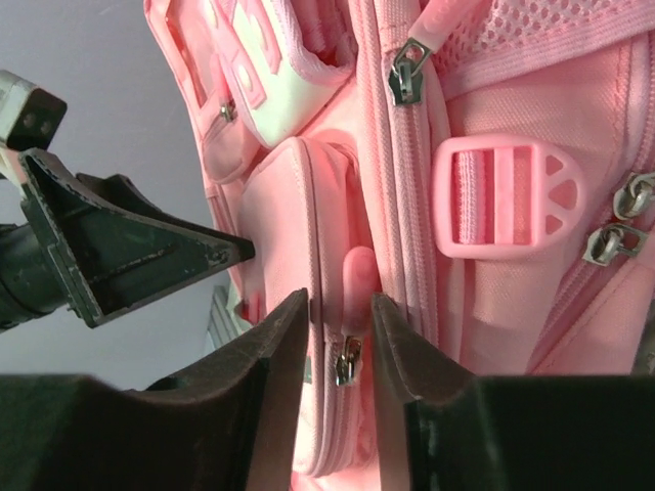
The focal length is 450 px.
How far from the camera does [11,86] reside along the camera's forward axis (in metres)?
0.27

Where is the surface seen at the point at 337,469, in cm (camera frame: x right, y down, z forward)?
(0.4, 8.2, 16.3)

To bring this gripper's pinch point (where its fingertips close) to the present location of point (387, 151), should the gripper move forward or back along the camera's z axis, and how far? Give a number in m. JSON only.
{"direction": "back", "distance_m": 0.021}

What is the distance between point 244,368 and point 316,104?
0.12 meters

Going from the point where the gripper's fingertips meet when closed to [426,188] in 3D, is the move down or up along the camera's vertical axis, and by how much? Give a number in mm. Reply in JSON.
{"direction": "up", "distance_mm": 35}

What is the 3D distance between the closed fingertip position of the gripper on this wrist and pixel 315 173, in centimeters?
4.4

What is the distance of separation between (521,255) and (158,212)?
287mm

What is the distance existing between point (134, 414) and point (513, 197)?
10.4 centimetres

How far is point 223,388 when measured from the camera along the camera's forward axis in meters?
0.07

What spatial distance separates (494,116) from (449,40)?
2.5 centimetres

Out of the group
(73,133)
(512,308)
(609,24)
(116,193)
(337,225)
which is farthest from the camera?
(73,133)

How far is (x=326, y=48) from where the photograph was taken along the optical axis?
15.2 cm

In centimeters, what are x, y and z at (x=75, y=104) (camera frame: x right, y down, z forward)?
(-29.4, -16.5, 53.5)

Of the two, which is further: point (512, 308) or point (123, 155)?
point (123, 155)

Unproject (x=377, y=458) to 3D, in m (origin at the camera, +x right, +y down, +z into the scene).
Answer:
(0.018, 0.079, 0.162)

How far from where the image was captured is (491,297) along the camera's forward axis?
0.13 meters

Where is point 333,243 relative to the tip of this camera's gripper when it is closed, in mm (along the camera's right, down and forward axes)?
(-2, -19, 2)

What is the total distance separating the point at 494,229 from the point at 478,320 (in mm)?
29

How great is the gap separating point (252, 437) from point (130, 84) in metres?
0.57

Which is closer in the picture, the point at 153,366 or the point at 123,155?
the point at 123,155

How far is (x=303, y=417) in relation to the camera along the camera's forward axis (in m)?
0.17

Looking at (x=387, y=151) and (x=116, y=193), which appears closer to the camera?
(x=387, y=151)

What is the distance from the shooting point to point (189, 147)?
601mm

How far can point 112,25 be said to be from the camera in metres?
0.52

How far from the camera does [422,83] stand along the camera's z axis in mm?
121

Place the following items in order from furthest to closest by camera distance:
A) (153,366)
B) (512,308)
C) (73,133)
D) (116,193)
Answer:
(153,366) → (73,133) → (116,193) → (512,308)

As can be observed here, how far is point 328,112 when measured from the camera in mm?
174
